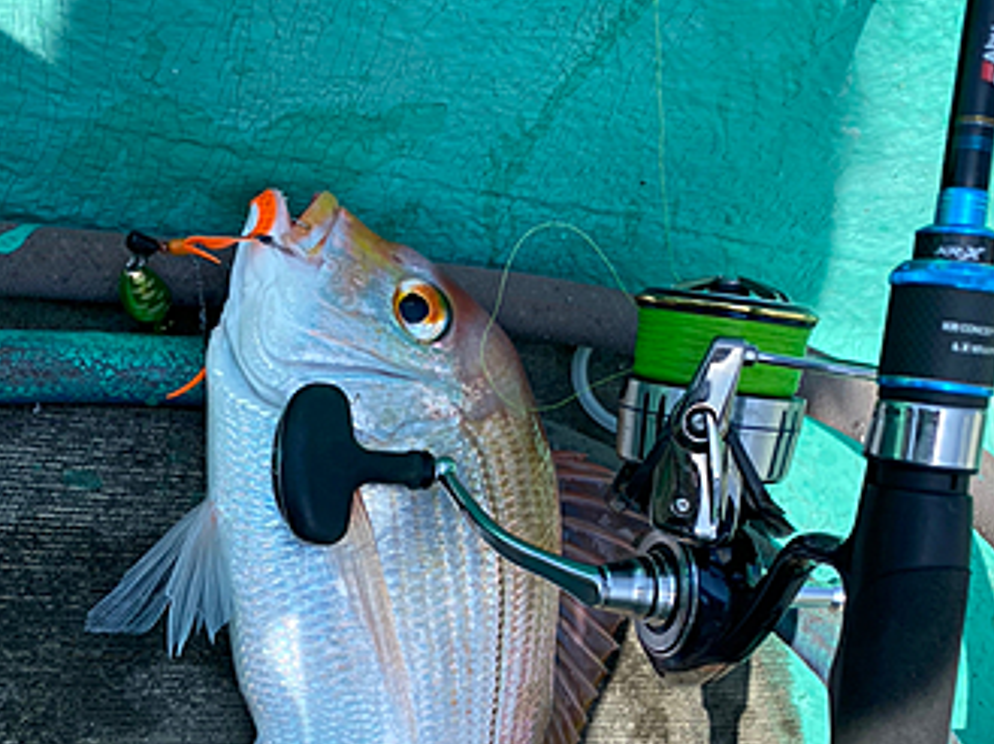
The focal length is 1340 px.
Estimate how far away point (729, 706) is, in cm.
53.6
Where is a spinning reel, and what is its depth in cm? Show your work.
Pixel: (669, 473)
Edges: (276, 485), (784, 473)
Size in the image = sqrt((784 - 276)^2 + (485 - 473)^2) = 508 px
Actual size ≈ 13.0 cm
Distance from the camera = focal length * actual size / size in the image = 1340 * 13.0 / 508 = 34.3 cm
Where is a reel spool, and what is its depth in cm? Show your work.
Pixel: (687, 352)
Edges: (635, 361), (799, 373)
Size in the image = sqrt((799 - 635)^2 + (373 - 361)^2) = 164 px
Actual size ≈ 4.7 cm
Distance from the camera = focal length * actual size / size in the image = 1340 * 4.7 / 164 = 38.4 cm
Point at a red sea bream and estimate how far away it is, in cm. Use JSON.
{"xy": [388, 636], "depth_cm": 40.6}
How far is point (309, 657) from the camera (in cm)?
40.6
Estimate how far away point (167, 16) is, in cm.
38.1
